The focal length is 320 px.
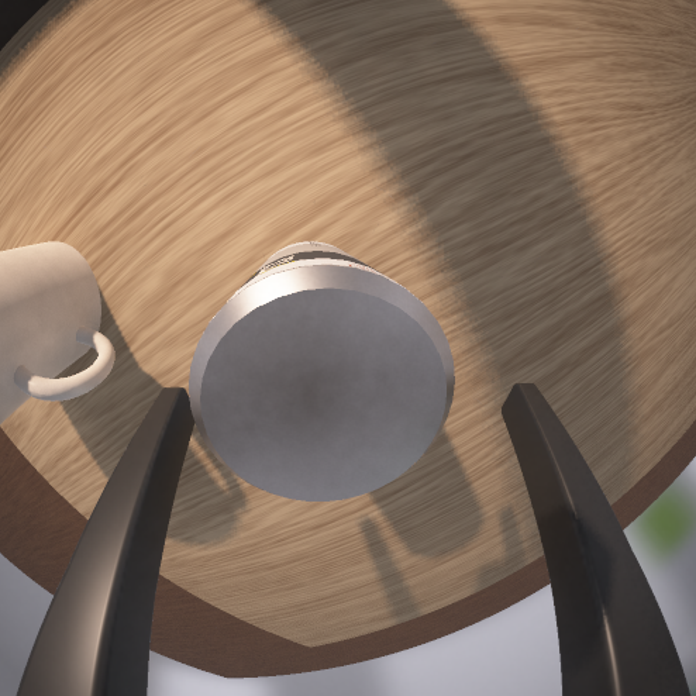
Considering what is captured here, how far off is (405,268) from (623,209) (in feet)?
0.699

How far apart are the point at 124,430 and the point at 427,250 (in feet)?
0.809

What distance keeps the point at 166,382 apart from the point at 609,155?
1.239 ft

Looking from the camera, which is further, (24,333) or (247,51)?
(247,51)

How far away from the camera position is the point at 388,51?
0.134m

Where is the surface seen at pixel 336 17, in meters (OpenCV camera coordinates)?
(-0.004, -0.197, 0.121)

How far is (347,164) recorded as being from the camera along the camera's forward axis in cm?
15.9

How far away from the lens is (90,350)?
17.3cm

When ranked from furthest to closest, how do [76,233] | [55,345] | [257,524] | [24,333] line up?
[257,524], [76,233], [55,345], [24,333]

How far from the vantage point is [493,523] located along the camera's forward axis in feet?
0.984

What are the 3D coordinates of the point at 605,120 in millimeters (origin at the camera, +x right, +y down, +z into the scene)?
(210, -186, 158)

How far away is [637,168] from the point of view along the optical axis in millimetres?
174

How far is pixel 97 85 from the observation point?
110 millimetres

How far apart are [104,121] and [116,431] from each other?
21.8cm

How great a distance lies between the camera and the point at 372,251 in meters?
0.180

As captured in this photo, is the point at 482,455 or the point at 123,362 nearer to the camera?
the point at 123,362

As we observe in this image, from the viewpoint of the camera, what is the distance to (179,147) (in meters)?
0.140
